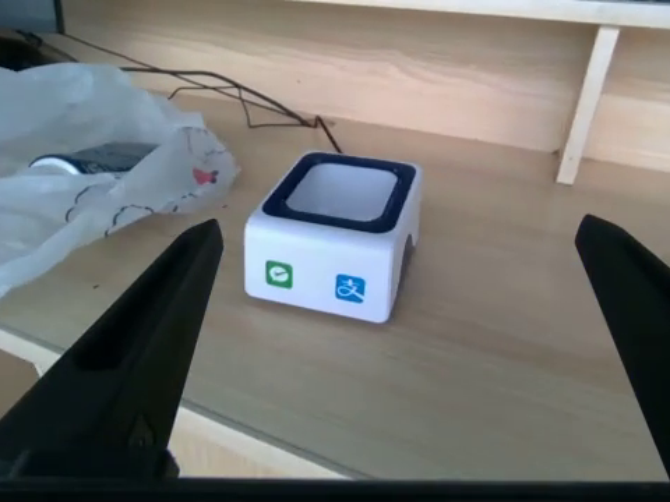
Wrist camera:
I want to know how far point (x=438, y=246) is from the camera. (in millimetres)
About 376 millimetres.
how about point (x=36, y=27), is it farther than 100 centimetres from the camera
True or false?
False.
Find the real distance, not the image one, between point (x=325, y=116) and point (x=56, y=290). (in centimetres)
About 47.3 centimetres.
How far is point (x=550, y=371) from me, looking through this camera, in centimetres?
About 25.8 centimetres.
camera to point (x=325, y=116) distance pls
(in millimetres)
About 702 millimetres.
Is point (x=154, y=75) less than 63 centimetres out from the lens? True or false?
False.
